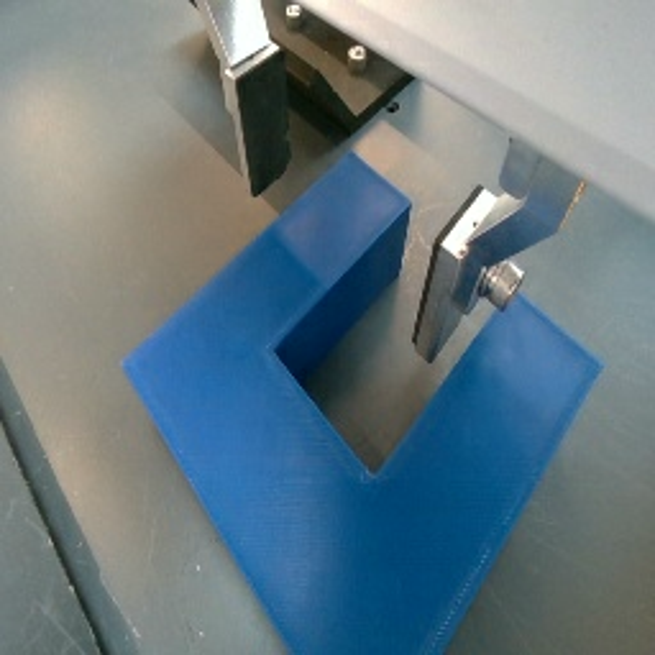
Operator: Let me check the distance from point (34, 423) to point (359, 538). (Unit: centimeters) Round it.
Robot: ~12 centimeters
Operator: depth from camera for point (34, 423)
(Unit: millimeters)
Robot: ~144 millimeters
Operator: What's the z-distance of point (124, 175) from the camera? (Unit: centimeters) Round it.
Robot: ~20 centimeters
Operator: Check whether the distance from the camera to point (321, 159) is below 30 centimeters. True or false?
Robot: True
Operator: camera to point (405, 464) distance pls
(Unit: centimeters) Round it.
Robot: ~10 centimeters
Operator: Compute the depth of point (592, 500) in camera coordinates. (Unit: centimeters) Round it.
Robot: ~13 centimeters
